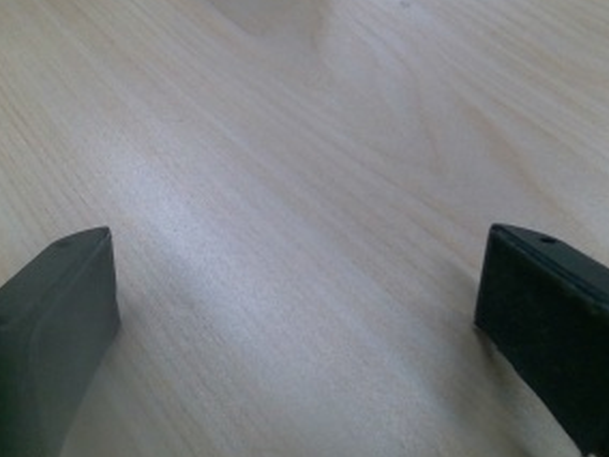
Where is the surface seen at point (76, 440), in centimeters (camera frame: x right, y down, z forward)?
(-4.5, 4.2, 8.8)

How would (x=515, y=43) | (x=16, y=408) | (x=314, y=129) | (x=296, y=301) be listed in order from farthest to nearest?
(x=515, y=43)
(x=314, y=129)
(x=296, y=301)
(x=16, y=408)

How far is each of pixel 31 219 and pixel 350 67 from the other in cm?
9.8

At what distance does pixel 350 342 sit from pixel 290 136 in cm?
5.7

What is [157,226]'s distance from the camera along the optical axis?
0.365ft

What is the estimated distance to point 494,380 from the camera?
0.10 m

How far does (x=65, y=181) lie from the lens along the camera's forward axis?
0.12 meters

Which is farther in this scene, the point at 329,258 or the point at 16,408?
the point at 329,258

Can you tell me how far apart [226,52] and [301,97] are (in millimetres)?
29

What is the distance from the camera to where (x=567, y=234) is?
0.12 m

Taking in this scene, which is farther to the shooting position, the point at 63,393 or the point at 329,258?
the point at 329,258

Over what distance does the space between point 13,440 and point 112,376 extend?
0.04 metres

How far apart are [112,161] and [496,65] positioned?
0.376ft

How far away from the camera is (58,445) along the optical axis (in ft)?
0.21

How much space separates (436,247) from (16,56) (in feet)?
0.44

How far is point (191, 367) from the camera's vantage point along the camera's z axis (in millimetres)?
96

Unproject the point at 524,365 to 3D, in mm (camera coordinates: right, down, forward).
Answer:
(34, 21, 76)

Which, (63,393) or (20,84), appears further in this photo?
(20,84)

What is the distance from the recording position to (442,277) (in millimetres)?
110

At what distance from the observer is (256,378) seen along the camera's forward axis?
0.10 m

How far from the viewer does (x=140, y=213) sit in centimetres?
11.2

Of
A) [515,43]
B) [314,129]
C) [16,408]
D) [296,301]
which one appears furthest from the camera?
[515,43]

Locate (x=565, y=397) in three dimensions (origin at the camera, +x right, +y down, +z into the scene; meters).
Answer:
(0.035, 0.023, 0.067)
